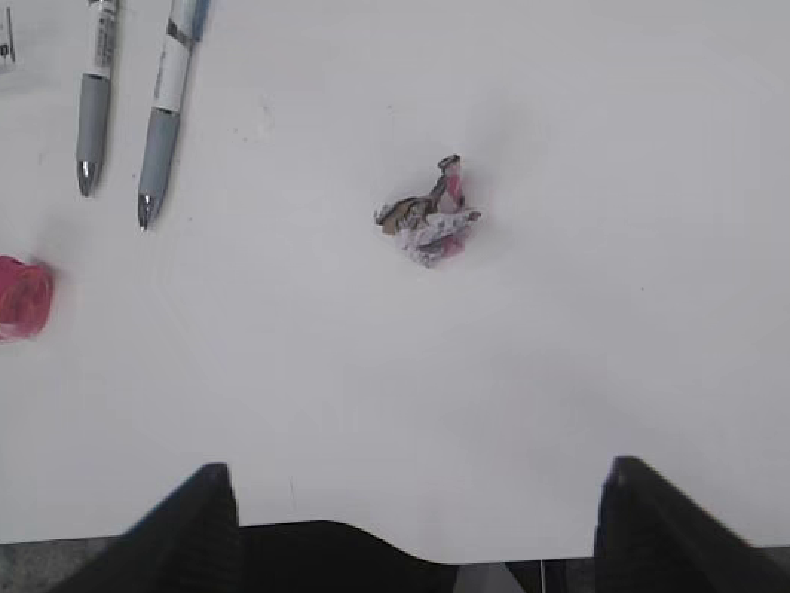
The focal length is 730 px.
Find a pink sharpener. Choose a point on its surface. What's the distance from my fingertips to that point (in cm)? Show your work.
Where the fingertips would meet: at (413, 480), depth ≈ 12.1 cm
Pink sharpener: at (6, 295), depth ≈ 33.6 cm
Forward = object depth - fingertip depth = 33.6 - 12.1 = 21.5 cm
Right of the fingertips ≈ -18.8 cm
Down from the fingertips ≈ -4.0 cm
Total distance = sqrt(forward^2 + right^2 + down^2) = sqrt(21.5^2 + (-18.8)^2 + (-4.0)^2) = 28.8 cm
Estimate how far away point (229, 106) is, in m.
0.34
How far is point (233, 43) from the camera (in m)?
0.34
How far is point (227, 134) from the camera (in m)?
0.34
